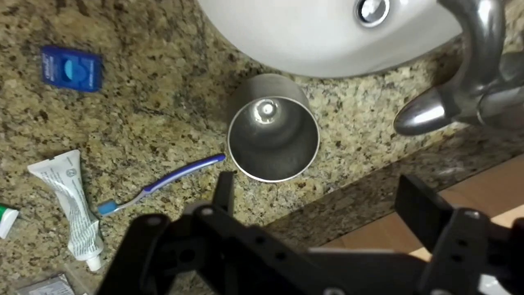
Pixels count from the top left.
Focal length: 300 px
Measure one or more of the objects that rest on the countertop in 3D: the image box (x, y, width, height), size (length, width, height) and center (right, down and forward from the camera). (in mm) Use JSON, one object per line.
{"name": "blue dental floss box", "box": [41, 45, 61, 47], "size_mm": [56, 40, 24], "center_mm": [-198, -83, 317]}

